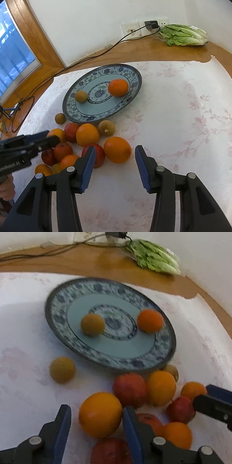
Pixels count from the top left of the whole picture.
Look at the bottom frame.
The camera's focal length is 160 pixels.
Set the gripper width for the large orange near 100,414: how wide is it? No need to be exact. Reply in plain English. Just about 3 centimetres.
